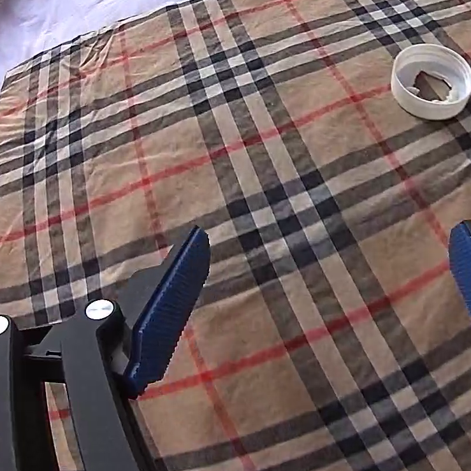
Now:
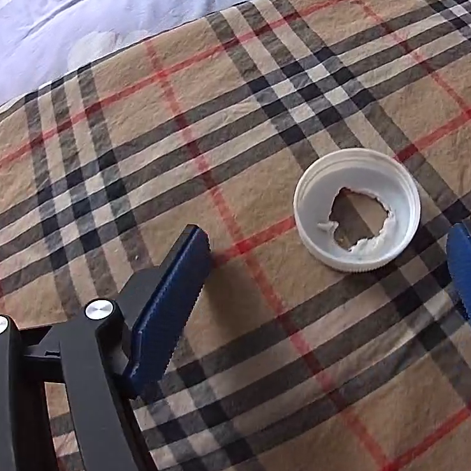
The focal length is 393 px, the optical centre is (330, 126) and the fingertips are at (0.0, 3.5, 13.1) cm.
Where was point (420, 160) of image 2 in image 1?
out of view
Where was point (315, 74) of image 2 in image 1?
[399, 9]
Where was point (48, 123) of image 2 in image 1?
[191, 24]
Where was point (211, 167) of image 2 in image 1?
[329, 54]
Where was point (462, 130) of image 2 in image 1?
out of view
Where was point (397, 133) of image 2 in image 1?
[455, 46]
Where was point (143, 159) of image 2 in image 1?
[277, 47]
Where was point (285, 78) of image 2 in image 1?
[378, 9]
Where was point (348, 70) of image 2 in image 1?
[422, 9]
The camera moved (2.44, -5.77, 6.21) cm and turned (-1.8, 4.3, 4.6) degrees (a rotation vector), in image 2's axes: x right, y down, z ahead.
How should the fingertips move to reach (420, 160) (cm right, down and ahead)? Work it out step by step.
Match in image 1: out of view, so can't triangulate
Depth ≈ 13.9 cm
Right of the camera = (x - centre x) × depth / focal length = (420 - 330) × 13.9 / 393 = 3.2 cm
Down from the camera = (y - centre y) × depth / focal length = (160 - 126) × 13.9 / 393 = 1.2 cm
Offset = (right, down, depth) - fingertips = (3.2, 1.2, 13.9) - (0.0, 3.5, 13.1) = (3.2, -2.3, 0.8) cm
Is that point where the fingertips would close? no
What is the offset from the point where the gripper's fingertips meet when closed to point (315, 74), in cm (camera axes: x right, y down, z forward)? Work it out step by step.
Match in image 1: (399, 9)
Lens distortion: too large to triangulate
Depth ≈ 16.1 cm
Right of the camera = (x - centre x) × depth / focal length = (315 - 330) × 16.1 / 393 = -0.6 cm
Down from the camera = (y - centre y) × depth / focal length = (74 - 126) × 16.1 / 393 = -2.1 cm
Offset = (right, down, depth) - fingertips = (-0.6, -2.1, 16.1) - (0.0, 3.5, 13.1) = (-0.6, -5.6, 3.0) cm
Is that point where the fingertips would close? no
